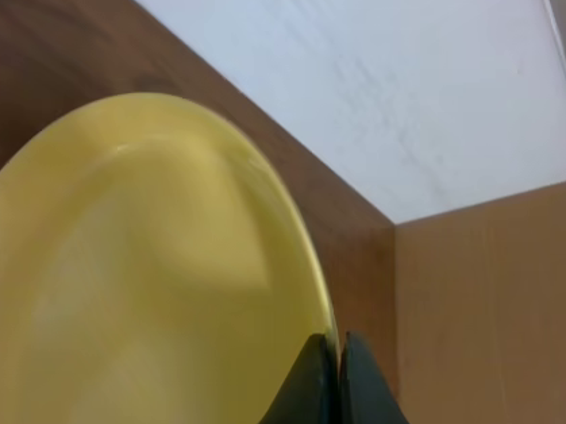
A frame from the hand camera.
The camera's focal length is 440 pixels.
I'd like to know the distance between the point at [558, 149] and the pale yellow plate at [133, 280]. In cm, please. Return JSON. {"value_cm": 65.3}
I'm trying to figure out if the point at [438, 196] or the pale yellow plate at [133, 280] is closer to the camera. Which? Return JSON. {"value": "pale yellow plate at [133, 280]"}
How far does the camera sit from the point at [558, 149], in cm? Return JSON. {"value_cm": 61.1}
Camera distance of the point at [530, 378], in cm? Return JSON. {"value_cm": 57.7}
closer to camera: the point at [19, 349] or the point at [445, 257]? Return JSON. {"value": "point at [19, 349]"}
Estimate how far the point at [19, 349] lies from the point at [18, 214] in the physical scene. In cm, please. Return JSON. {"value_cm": 5.9}
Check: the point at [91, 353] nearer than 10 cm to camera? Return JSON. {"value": false}
